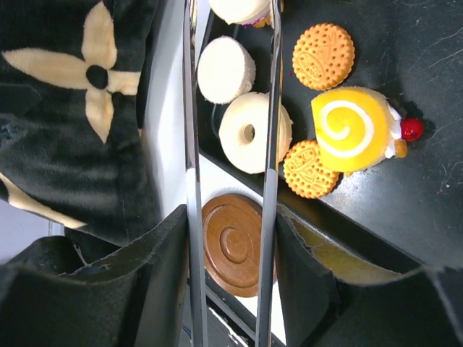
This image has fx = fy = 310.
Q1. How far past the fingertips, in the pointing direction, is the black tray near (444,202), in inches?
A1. 1.3 in

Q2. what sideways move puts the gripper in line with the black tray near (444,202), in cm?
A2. 14.1 cm right

